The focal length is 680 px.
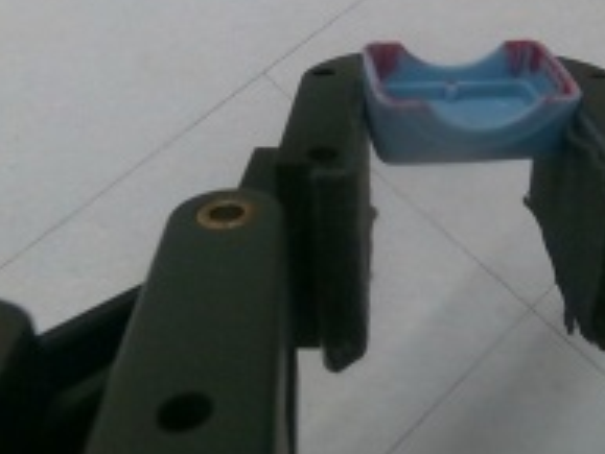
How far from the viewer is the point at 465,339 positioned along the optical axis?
13.2 centimetres

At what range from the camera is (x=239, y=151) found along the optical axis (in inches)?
6.56

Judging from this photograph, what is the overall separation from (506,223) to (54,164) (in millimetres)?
111

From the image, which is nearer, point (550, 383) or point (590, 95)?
point (590, 95)

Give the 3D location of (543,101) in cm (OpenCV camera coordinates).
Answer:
(3.5, -1.8, 9.5)

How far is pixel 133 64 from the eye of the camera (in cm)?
18.8

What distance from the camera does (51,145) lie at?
180 mm

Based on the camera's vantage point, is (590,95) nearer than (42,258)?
Yes

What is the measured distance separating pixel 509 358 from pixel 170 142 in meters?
0.096

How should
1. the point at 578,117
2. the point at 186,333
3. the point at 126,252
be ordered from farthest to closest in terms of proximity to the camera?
1. the point at 126,252
2. the point at 578,117
3. the point at 186,333

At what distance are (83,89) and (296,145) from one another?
0.118m

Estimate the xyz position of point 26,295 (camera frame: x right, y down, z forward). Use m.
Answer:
(-0.059, 0.015, 0.160)

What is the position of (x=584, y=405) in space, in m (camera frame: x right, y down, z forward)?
(0.052, 0.033, 0.121)

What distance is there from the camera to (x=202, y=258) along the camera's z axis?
0.243 ft

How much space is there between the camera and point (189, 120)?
17.4cm

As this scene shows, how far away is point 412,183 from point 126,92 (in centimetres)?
8.1

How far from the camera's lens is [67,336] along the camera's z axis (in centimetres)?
7.9

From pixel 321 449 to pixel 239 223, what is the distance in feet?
0.217

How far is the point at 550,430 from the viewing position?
0.121 metres

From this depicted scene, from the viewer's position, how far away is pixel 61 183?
0.174 meters

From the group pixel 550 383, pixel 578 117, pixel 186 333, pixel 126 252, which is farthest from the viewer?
pixel 126 252

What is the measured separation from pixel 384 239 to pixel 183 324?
85mm
